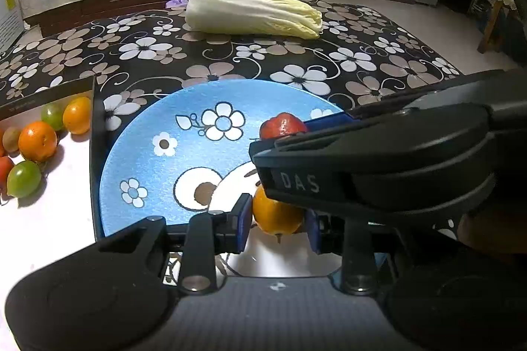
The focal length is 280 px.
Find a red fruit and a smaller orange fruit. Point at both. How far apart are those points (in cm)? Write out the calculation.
Red fruit: at (286, 124), depth ~ 17.5 cm
Smaller orange fruit: at (77, 112), depth ~ 20.5 cm
Offset in the image plane ~ 18.8 cm
Depth offset = 20.5 - 17.5 = 3.0 cm
Distance = sqrt(offset in the image plane**2 + depth offset**2) = sqrt(18.8**2 + 3.0**2) = 19.0 cm
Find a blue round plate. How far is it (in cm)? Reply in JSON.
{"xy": [181, 161], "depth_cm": 21.5}
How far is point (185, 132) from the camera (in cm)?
23.0
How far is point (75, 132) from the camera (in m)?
0.208
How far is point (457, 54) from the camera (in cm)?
186.4
